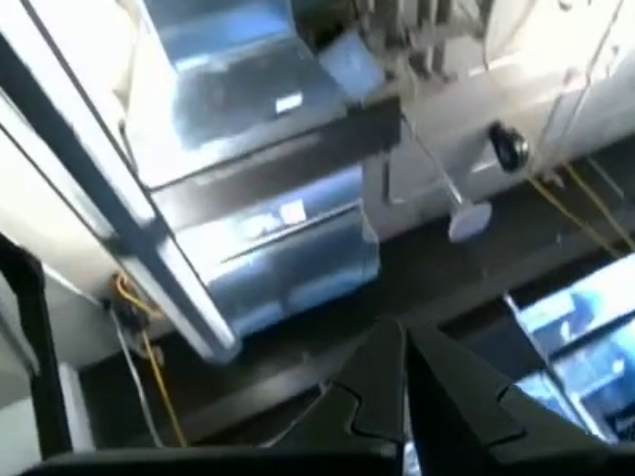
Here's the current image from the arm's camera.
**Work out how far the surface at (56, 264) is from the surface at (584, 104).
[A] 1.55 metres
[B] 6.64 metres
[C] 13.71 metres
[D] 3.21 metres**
D

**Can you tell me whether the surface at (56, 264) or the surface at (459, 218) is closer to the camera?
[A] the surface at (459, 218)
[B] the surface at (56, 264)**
B

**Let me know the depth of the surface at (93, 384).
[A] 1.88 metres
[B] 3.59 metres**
B

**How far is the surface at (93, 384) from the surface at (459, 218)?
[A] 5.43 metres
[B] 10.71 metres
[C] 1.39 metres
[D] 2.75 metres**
D

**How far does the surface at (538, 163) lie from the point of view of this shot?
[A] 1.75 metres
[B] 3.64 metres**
B

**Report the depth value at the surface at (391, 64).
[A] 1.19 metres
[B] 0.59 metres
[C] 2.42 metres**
C

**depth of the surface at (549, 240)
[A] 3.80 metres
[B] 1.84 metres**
A

